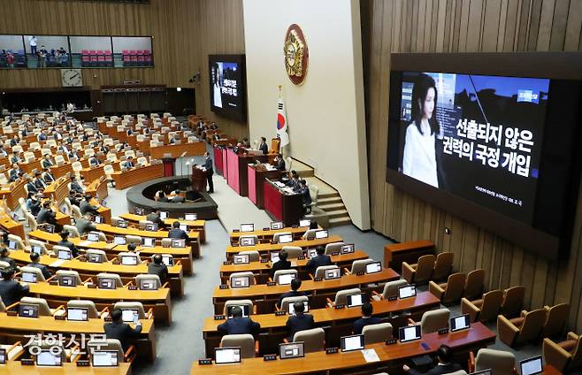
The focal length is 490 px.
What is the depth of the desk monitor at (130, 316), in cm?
686.3
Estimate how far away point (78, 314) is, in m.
6.785
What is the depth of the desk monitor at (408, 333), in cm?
611.5
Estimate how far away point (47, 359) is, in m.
5.590
